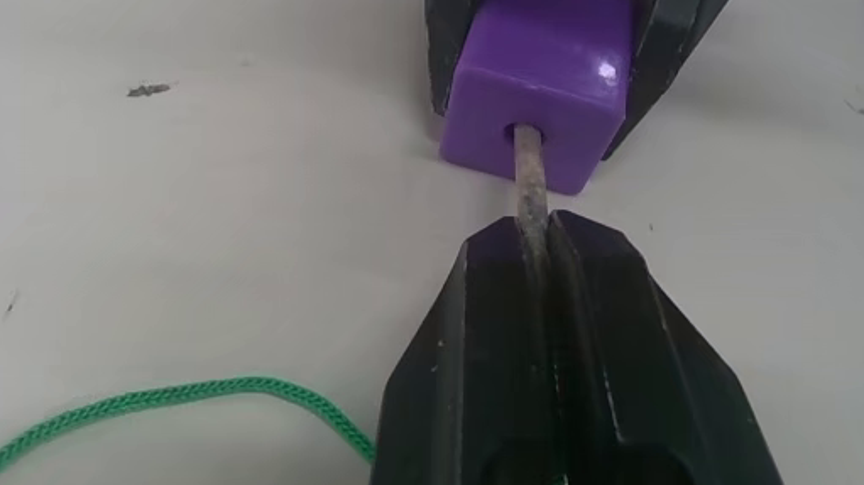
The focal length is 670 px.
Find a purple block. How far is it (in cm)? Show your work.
Pixel: (546, 56)
Edges: (460, 56), (625, 102)
Span in the image = √((625 − 460)² + (102 − 56)²) = 171 px
True span ≈ 3.0 cm
Depth = focal length × true span ÷ span in the image = 670 × 3.0 ÷ 171 = 11.8 cm
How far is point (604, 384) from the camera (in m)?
0.061
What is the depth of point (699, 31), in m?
0.115
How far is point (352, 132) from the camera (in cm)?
13.9
